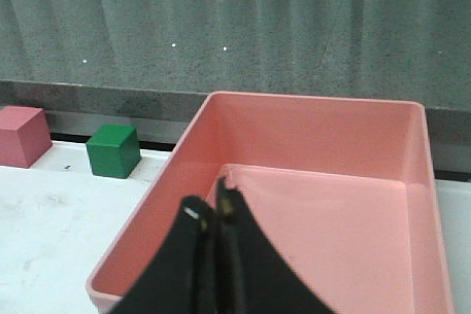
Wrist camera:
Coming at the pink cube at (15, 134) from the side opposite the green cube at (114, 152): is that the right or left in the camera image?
Left.
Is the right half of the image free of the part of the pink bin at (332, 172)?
No.
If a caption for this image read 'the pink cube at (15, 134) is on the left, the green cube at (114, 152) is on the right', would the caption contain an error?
No.
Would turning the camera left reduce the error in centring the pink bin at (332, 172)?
No.
